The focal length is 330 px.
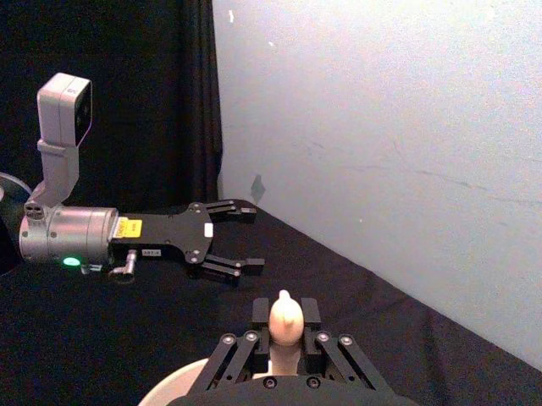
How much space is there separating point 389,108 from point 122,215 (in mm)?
375

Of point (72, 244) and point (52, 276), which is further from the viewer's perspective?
point (52, 276)

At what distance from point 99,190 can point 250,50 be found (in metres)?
0.532

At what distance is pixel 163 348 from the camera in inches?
14.23

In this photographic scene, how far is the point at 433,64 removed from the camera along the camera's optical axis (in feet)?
1.334

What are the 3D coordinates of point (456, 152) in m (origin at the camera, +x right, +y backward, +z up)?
(0.226, -0.398, 0.061)

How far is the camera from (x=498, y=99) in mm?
352

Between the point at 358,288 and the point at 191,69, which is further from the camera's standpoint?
the point at 191,69

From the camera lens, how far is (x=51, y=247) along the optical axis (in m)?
0.302

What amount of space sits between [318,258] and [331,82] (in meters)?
0.300

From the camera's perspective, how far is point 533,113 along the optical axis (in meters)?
0.328

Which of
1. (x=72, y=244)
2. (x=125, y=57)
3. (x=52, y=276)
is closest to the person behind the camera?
(x=72, y=244)

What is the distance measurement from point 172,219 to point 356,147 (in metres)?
0.320

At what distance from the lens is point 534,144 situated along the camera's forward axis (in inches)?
13.06

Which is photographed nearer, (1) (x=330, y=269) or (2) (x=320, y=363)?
(2) (x=320, y=363)

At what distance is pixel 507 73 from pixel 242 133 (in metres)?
0.603

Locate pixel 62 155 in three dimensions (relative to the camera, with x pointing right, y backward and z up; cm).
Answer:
(-15.8, -25.2, 3.7)

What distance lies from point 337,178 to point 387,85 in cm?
17.6

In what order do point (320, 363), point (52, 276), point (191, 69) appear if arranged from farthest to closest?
point (191, 69), point (52, 276), point (320, 363)

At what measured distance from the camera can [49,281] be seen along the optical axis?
0.477 metres

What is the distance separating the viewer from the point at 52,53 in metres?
0.752

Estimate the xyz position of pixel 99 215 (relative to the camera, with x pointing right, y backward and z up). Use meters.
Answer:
(-0.164, -0.320, -0.012)

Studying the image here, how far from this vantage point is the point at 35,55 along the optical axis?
73.8 centimetres
